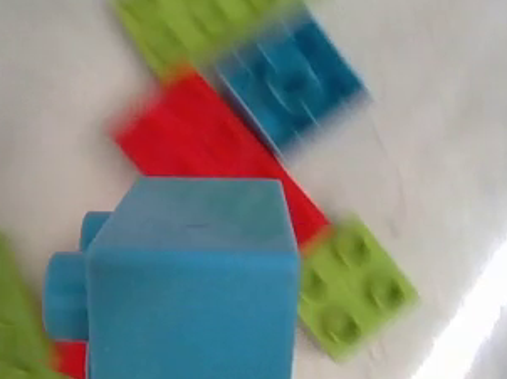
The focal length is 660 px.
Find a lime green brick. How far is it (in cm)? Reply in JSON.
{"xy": [353, 290], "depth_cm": 19.1}
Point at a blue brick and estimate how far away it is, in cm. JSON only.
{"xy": [188, 269], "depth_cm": 5.8}
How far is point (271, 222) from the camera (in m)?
0.067
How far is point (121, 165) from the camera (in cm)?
21.2
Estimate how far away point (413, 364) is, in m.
0.211
